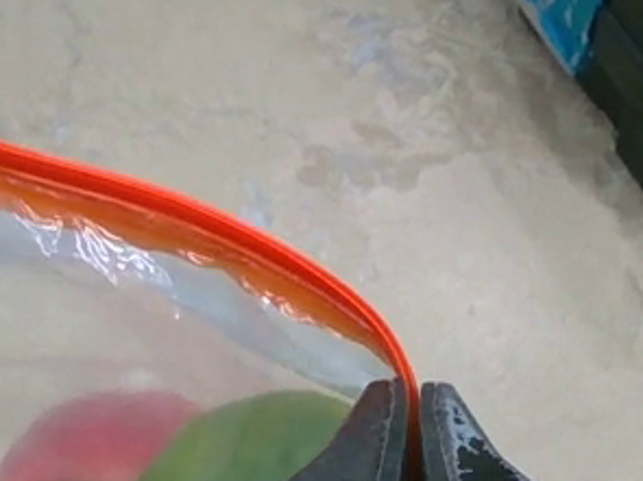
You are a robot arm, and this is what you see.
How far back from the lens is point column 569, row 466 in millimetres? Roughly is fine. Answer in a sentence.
I'd say 379 mm.
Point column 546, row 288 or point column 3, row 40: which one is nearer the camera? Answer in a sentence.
Point column 546, row 288 is closer to the camera.
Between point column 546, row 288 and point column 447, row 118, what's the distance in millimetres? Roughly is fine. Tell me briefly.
Roughly 105 mm in a straight line.
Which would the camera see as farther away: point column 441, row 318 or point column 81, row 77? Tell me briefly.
Point column 81, row 77, I'd say.
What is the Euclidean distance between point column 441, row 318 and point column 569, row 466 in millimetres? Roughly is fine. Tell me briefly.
About 83 mm, straight-line.
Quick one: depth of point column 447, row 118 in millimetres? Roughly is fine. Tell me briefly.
About 472 mm from the camera.
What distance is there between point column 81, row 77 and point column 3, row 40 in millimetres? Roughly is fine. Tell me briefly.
53 mm
